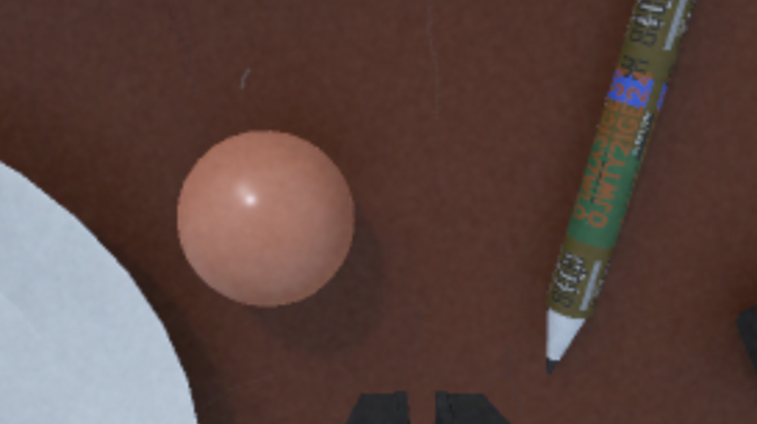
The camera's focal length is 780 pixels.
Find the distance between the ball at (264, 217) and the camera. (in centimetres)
Approx. 17.1 centimetres
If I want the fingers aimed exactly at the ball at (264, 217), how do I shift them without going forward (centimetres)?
3.1 centimetres left, 1.7 centimetres up
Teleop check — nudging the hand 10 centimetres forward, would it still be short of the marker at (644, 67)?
No
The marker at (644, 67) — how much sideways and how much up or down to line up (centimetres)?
5.8 centimetres right, 4.5 centimetres up
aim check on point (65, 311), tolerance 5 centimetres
No
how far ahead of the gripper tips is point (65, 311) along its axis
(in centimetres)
Approx. 8.5 centimetres
